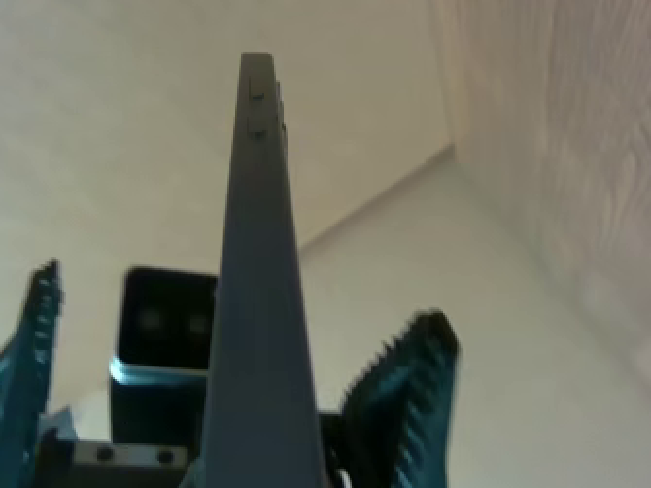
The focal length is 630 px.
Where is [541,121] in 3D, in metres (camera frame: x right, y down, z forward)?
(0.196, -0.112, 0.596)

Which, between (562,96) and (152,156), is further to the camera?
(152,156)

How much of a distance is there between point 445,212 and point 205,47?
0.580 meters

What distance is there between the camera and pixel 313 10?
0.569 meters

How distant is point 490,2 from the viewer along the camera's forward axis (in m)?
0.528

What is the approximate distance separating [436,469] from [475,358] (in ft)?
2.609

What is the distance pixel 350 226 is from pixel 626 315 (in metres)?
0.441

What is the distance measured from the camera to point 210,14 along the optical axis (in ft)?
1.669

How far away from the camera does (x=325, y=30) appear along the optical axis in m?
0.603

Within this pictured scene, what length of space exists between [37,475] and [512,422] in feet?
2.645

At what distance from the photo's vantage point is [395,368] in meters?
0.180

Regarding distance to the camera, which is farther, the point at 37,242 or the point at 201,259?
the point at 201,259

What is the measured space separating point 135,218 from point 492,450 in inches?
22.70

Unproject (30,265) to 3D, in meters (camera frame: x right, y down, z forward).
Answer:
(-0.311, 0.022, 0.640)

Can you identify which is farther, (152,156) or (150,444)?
(152,156)

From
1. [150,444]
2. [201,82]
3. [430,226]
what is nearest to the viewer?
[150,444]

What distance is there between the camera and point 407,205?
1.040m

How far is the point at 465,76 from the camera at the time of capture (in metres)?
0.702

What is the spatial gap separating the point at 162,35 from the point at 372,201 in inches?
23.48

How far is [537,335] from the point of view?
3.017 ft

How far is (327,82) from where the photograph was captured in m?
0.670

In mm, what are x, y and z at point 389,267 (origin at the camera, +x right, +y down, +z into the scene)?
(100, 38, 1011)

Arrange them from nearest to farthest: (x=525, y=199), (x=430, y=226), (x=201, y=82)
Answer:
(x=201, y=82)
(x=525, y=199)
(x=430, y=226)
